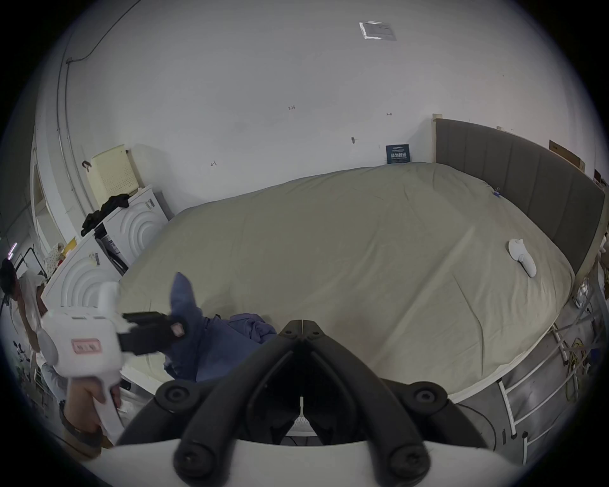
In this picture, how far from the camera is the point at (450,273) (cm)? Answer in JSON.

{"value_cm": 33}

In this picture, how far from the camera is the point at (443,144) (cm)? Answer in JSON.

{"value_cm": 79}

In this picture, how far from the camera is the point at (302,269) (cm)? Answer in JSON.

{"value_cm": 46}

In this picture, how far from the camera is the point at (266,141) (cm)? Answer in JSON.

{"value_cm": 104}

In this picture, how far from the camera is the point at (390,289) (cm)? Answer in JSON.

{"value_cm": 35}

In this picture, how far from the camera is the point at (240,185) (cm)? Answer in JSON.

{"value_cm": 122}

